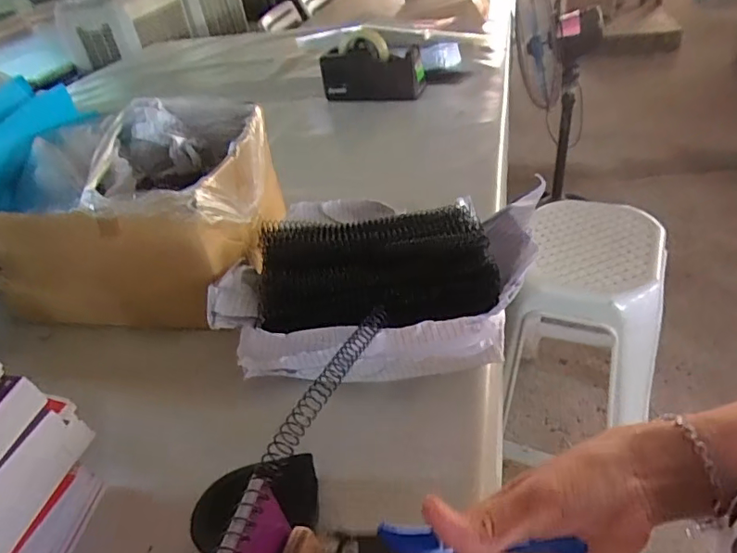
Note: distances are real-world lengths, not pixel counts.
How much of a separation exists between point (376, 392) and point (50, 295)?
348 millimetres

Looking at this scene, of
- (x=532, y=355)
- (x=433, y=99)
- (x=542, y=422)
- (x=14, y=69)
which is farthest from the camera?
(x=14, y=69)

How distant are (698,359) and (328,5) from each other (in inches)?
76.05

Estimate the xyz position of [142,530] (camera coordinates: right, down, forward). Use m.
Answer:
(-0.167, 0.187, 0.390)

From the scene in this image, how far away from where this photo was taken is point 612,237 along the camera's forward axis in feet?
3.19

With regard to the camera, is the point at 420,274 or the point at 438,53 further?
the point at 438,53

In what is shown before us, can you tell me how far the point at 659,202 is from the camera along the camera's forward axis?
5.887 ft

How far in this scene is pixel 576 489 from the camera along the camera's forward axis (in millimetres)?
237

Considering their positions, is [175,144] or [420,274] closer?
[420,274]

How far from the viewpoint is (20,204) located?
53.7 centimetres

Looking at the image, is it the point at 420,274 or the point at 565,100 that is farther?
the point at 565,100

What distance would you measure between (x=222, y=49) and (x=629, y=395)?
4.262ft

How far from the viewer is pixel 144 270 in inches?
19.56

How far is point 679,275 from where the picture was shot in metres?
1.56

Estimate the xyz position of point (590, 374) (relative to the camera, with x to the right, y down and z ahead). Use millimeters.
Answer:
(598, 263, 1409)

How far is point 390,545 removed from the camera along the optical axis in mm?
237

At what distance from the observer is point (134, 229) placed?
0.46m

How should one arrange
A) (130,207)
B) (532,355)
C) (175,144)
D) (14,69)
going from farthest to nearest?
1. (14,69)
2. (532,355)
3. (175,144)
4. (130,207)

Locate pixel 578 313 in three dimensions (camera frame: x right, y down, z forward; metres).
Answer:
(0.357, 0.062, 0.888)

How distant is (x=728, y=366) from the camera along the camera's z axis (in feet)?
4.34

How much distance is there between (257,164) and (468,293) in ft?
0.88

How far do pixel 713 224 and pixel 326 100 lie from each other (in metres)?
1.37

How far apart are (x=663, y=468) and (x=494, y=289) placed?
22.1 centimetres
